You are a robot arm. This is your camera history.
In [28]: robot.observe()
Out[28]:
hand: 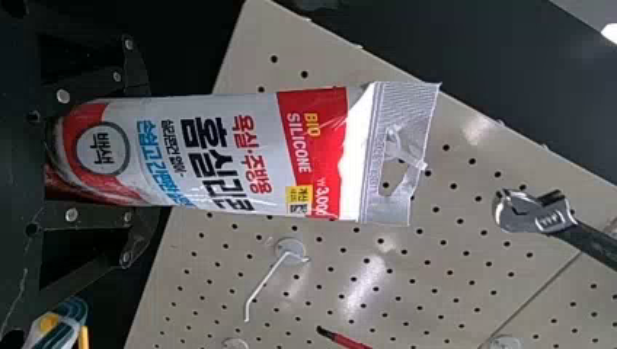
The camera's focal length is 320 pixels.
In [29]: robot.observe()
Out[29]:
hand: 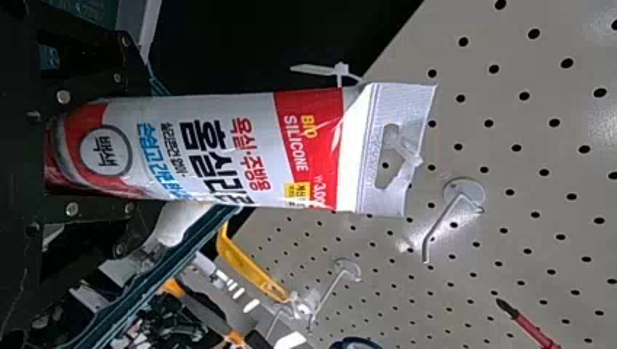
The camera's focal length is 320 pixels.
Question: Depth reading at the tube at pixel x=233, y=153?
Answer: 3.4 inches

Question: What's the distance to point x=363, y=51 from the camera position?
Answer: 10.5 inches

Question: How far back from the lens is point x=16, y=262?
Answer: 3.0 inches

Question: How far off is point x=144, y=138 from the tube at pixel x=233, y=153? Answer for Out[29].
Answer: 1.1 inches

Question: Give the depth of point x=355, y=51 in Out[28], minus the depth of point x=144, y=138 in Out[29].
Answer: 6.9 inches

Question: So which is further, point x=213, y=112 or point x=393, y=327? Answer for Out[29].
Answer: point x=393, y=327

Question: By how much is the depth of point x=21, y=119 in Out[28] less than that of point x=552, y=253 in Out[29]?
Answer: 7.6 inches

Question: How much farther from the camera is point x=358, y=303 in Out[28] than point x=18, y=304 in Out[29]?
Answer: 11.2 inches

